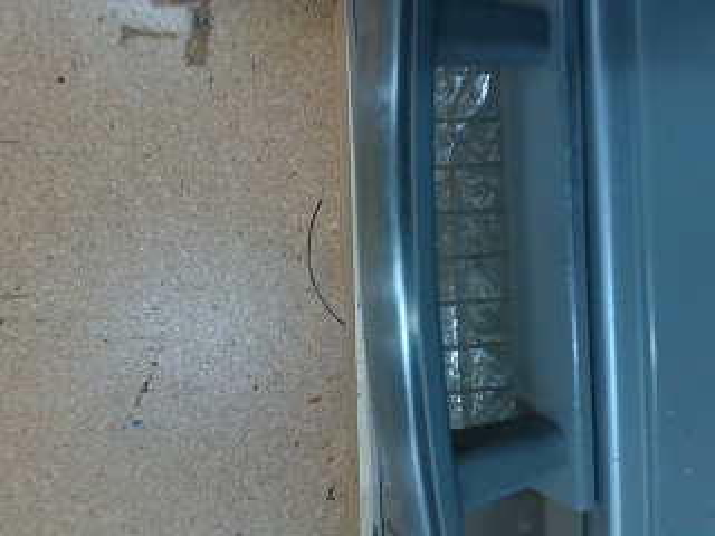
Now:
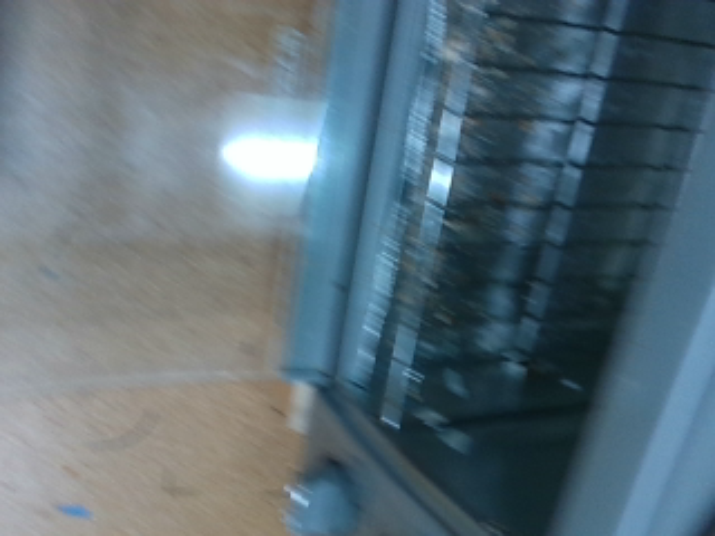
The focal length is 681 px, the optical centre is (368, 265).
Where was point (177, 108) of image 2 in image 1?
[233, 265]
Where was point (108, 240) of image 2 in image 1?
[185, 389]
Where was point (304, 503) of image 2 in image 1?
out of view
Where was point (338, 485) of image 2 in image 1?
out of view
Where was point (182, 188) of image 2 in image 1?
[245, 336]
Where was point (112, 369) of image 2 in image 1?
[200, 516]
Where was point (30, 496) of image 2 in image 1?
out of view
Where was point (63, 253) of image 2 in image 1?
[148, 405]
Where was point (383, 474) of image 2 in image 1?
out of view
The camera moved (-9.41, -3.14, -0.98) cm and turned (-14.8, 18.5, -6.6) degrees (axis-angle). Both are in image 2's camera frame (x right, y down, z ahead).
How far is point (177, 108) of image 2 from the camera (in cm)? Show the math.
In image 1: (233, 265)
Lens distortion: small
With the camera's turn undone = (233, 265) rotated by (14.8, -18.5, 6.6) degrees = (-20, 39)
Parallax in x = -20 - 177 = -197 px
Pixels from centre = -20 - 368 = -388 px
Depth = (focal length × move right - pixels from centre × move ahead) / parallax = (681 × (-9.41) - (-388) × (-0.98)) / (-197) = (-6408.21 - 380.24) / (-197) = -6788.45 / (-197) = 34.5 cm
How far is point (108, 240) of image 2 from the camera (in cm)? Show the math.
In image 1: (185, 389)
Lens distortion: small
With the camera's turn undone = (185, 389) rotated by (14.8, -18.5, 6.6) degrees = (-86, 177)
Parallax in x = -86 - 108 = -194 px
Pixels from centre = -86 - 368 = -454 px
Depth = (focal length × move right - pixels from centre × move ahead) / parallax = (681 × (-9.41) - (-454) × (-0.98)) / (-194) = (-6408.21 - 444.92) / (-194) = -6853.13 / (-194) = 35.3 cm
